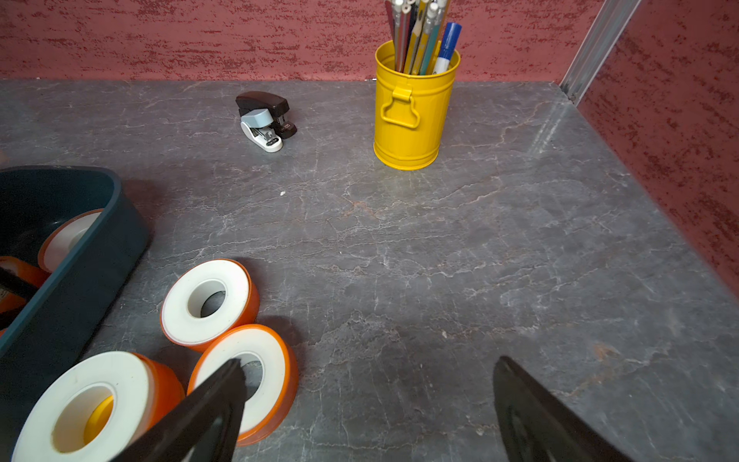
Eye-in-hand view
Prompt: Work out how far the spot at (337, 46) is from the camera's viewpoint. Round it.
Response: Roughly 49 centimeters.

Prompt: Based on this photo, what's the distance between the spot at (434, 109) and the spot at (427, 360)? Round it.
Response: Best guess: 24 centimeters.

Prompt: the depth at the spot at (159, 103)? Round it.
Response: About 45 centimeters from the camera.

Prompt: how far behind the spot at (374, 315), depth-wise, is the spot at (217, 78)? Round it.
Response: About 30 centimeters.

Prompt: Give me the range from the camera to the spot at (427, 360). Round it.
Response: It's roughly 21 centimeters from the lens.

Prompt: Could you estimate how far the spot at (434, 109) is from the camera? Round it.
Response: Close to 29 centimeters.

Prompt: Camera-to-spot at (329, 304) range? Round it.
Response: 24 centimeters, roughly.

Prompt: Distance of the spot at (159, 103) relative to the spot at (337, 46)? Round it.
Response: I get 33 centimeters.

